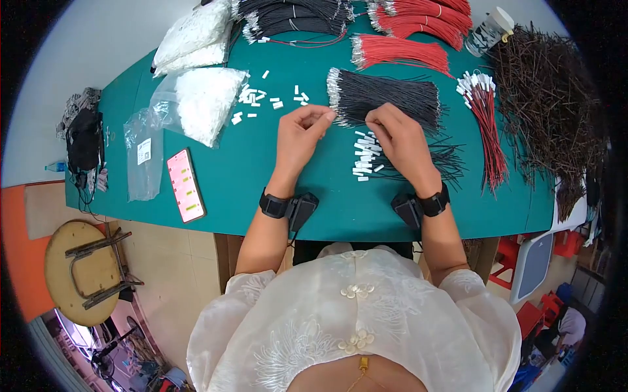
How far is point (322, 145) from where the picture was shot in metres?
0.362

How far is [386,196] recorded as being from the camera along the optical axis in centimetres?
35.6

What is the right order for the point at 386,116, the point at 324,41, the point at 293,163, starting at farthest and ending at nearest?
the point at 324,41
the point at 293,163
the point at 386,116

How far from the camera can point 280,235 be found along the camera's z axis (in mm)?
343

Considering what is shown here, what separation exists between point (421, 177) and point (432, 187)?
0.082 ft

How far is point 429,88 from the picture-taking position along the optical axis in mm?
298

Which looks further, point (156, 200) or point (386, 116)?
point (156, 200)

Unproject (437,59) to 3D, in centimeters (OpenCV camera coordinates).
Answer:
(28.0, -30.6, 29.1)

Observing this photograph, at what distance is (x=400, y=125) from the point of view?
23.7 centimetres

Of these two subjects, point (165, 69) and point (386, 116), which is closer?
point (386, 116)

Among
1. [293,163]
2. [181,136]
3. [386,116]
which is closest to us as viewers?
[386,116]

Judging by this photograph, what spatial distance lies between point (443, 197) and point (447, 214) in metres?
0.031

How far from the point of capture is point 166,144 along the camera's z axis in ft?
1.302

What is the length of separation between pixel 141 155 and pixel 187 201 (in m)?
0.233

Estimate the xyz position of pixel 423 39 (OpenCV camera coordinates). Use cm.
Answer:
(26.2, -36.6, 29.2)

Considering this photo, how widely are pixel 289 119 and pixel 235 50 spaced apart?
296 millimetres

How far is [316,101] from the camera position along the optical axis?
354 millimetres

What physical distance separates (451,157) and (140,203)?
0.760 m

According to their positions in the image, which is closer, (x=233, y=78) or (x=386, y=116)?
(x=386, y=116)

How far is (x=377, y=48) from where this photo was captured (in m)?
0.304

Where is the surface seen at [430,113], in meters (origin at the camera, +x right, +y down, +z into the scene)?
(0.234, -0.167, 0.312)

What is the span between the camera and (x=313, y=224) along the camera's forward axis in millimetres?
388

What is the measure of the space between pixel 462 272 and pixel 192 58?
0.724 metres
